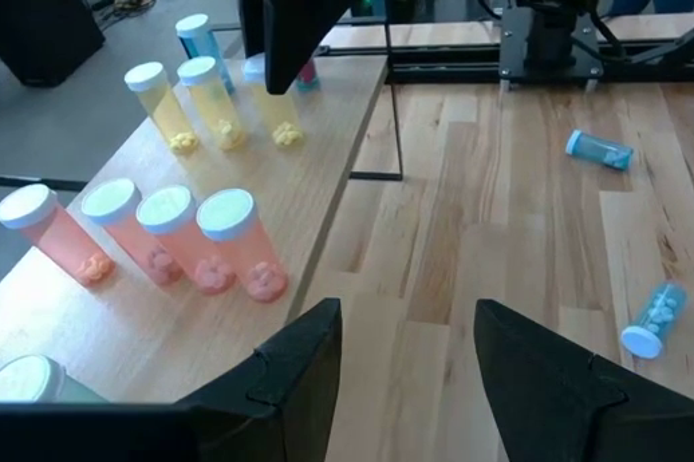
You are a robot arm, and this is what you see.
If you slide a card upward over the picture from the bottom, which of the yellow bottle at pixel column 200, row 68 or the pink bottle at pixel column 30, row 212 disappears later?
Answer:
The yellow bottle.
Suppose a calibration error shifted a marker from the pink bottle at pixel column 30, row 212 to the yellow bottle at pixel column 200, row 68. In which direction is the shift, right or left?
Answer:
Right.
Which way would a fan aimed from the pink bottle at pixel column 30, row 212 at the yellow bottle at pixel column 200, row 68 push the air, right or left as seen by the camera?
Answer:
Right.
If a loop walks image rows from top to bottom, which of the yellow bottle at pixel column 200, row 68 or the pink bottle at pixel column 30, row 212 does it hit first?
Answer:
The yellow bottle.
